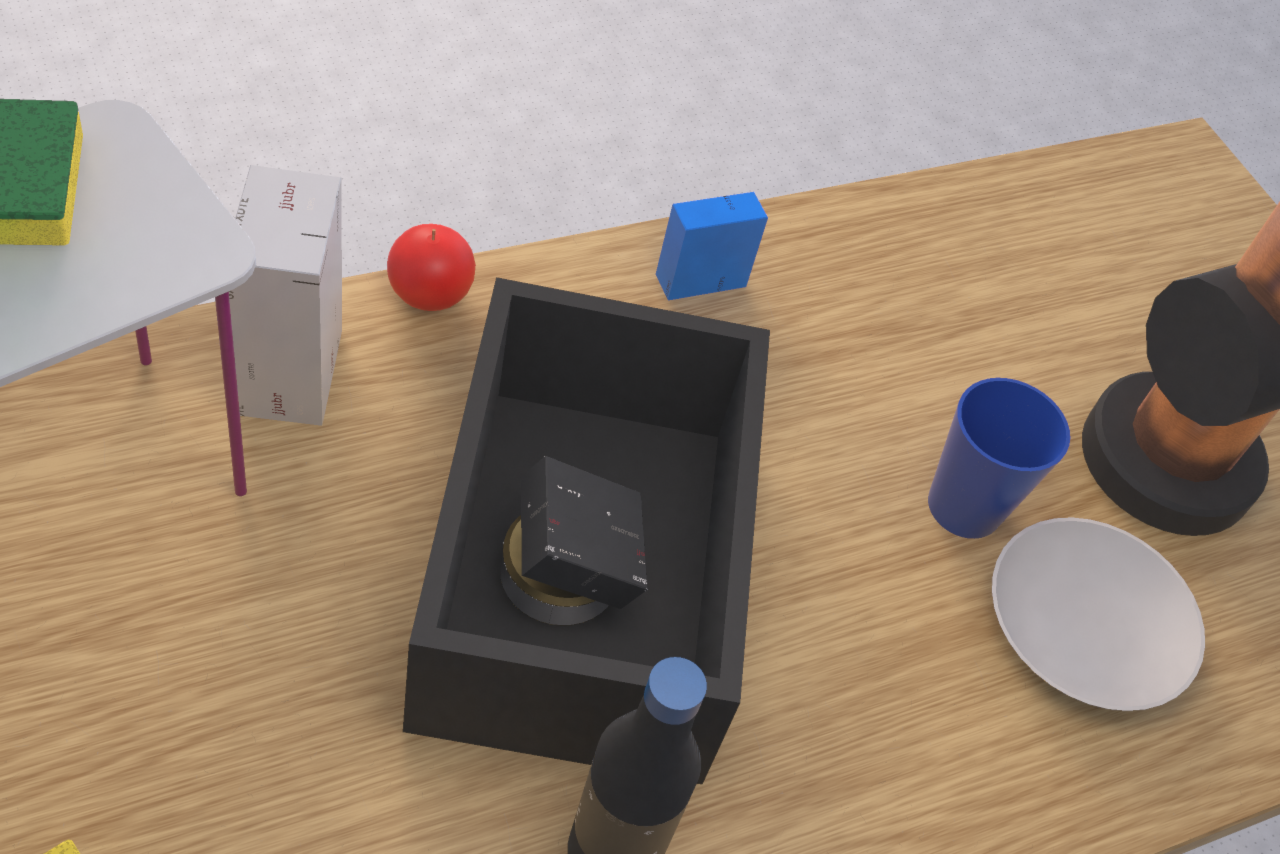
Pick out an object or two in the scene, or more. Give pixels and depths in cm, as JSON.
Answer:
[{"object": "box", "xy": [289, 295], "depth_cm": 99.7}, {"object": "bowl", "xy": [1098, 614], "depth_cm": 111.4}]

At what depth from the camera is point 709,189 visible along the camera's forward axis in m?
2.659

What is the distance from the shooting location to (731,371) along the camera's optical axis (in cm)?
109.6

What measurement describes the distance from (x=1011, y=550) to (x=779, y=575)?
0.571 feet

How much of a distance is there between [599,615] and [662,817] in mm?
232

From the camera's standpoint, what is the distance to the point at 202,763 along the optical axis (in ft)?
3.092

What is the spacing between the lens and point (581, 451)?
1131 mm

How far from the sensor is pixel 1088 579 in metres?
1.131

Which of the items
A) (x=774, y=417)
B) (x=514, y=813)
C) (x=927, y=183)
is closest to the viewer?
(x=514, y=813)

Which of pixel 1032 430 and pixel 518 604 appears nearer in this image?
pixel 518 604

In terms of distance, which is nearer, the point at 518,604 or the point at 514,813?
the point at 514,813

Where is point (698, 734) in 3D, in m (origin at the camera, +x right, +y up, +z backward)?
(0.036, -0.191, -0.931)

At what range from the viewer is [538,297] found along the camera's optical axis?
1060mm

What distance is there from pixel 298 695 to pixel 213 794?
0.083m

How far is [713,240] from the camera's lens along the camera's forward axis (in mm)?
1197

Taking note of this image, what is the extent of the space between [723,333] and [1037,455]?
25.6 cm

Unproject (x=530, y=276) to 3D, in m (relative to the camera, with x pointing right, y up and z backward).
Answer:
(-0.090, 0.124, -1.233)

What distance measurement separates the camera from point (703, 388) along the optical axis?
3.659ft
